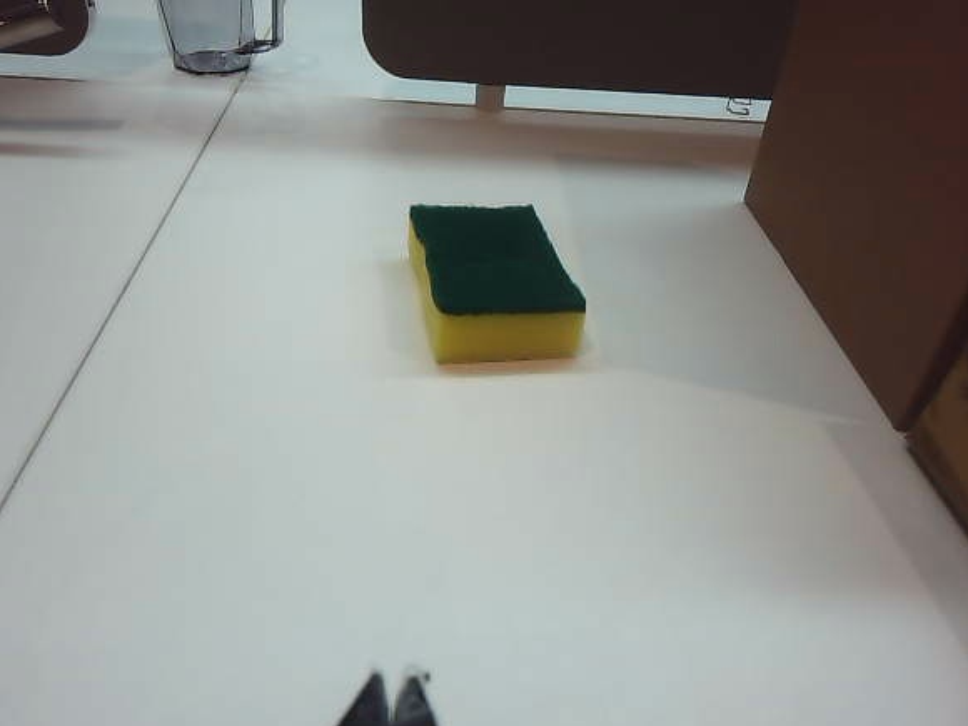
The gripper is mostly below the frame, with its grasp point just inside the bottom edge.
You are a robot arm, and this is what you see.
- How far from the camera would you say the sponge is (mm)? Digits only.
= 342
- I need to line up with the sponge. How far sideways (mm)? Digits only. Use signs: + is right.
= 23
